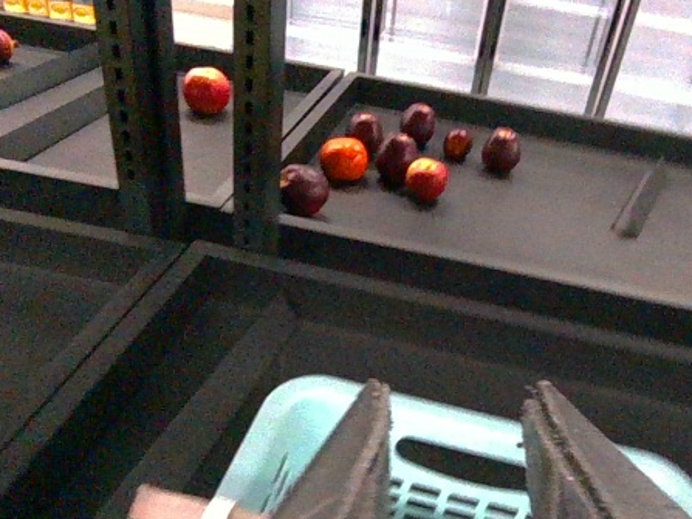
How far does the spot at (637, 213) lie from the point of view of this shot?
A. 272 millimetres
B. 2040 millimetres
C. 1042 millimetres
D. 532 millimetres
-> C.
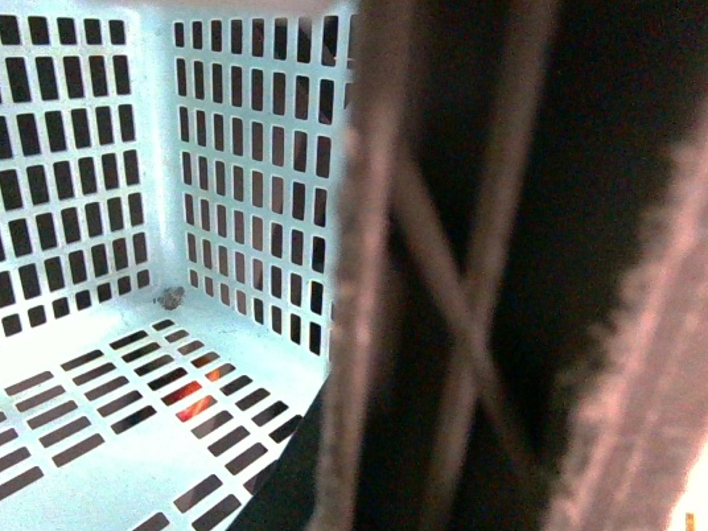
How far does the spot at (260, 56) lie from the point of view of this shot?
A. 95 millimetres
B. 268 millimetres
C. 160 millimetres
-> B.
